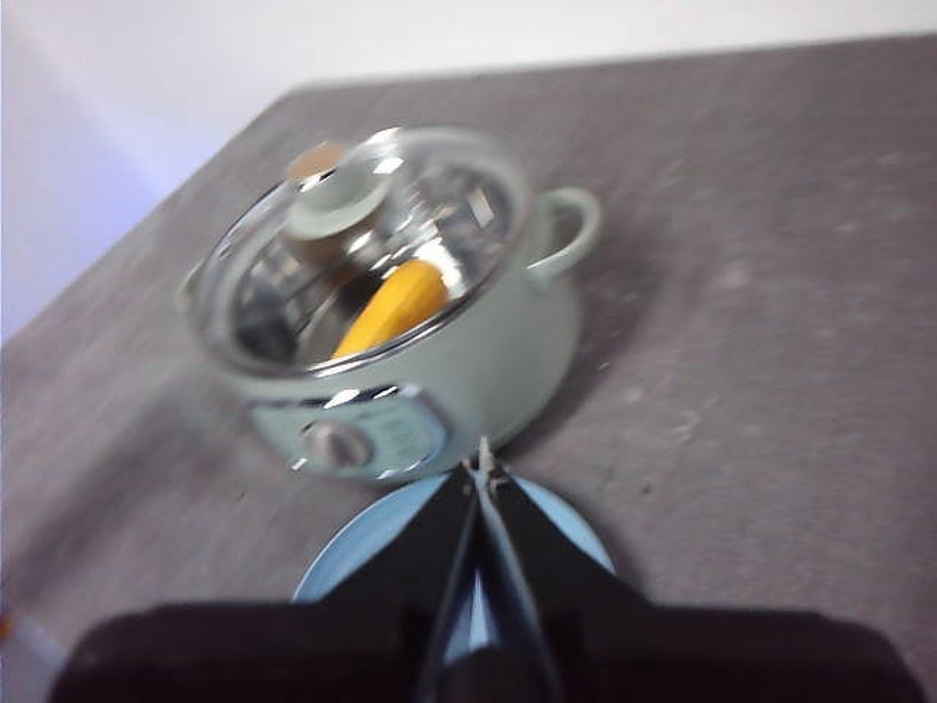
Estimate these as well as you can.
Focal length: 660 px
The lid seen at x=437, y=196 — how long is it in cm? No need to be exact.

23

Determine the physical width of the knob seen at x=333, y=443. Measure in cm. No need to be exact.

4

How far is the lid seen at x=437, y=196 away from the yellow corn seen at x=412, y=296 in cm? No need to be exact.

9

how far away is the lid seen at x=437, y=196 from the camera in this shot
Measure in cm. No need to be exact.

50

